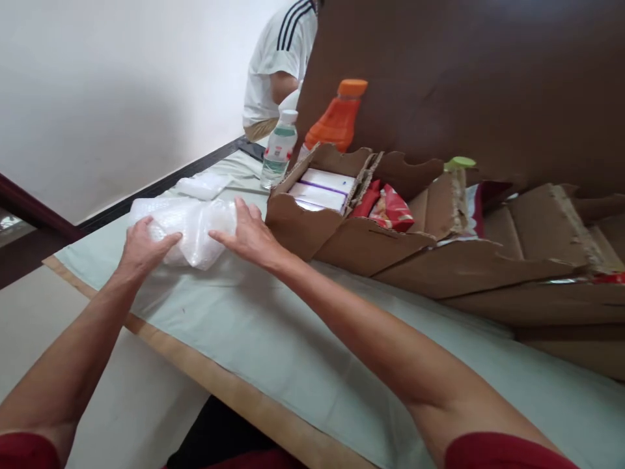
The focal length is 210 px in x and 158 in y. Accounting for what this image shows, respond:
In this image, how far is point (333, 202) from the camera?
37.6 cm

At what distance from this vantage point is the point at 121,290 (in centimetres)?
19.8

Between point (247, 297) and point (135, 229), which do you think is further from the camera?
point (247, 297)

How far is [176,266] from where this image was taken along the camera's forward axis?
328 mm

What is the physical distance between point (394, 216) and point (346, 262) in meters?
0.138

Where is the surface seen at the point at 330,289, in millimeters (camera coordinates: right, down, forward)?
(17, 79, 241)

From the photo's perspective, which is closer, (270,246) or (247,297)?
(270,246)

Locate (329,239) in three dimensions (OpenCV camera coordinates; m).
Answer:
(0.024, 0.010, 0.357)

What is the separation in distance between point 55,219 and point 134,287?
0.947 meters

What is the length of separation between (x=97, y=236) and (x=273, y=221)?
390 mm

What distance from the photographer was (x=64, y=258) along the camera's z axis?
0.895 feet

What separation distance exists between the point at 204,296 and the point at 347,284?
0.841 feet

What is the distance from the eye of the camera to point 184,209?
0.341 meters

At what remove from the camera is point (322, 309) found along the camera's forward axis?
0.808 feet

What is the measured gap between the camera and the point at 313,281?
241mm

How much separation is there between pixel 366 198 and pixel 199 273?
35.5cm

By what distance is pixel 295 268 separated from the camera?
24.6 cm

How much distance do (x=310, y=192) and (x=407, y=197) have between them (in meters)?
0.193

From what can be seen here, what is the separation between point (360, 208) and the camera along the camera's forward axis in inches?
16.07

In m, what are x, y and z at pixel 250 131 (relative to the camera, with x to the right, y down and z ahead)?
(-0.314, -0.722, 1.052)
